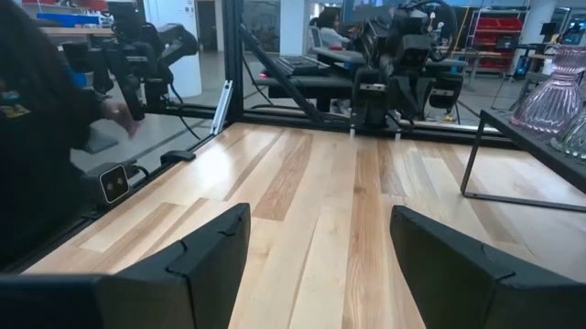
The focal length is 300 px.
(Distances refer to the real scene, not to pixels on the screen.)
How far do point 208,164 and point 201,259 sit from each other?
505mm

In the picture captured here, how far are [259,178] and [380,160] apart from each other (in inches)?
9.82

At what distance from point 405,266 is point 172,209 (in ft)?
1.239

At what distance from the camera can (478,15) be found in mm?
4327

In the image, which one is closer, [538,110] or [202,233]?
[202,233]

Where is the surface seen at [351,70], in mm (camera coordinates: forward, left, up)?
(1056, -203, 339)

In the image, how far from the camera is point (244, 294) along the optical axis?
0.938 ft

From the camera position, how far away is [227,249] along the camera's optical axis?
8.0 cm

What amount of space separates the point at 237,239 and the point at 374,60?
56.1cm

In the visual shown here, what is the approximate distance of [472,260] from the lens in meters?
0.067

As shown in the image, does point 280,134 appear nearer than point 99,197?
No

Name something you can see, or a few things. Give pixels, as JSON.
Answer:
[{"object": "person", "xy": [37, 137]}]

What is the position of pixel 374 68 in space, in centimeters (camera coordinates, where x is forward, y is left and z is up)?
(52.6, -14.2, 17.4)

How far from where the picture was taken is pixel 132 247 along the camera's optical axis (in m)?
0.339

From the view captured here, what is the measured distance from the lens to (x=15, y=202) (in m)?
0.393

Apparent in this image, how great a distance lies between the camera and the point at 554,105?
33.3 centimetres

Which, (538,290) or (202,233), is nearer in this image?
(538,290)

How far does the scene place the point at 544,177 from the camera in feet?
1.796
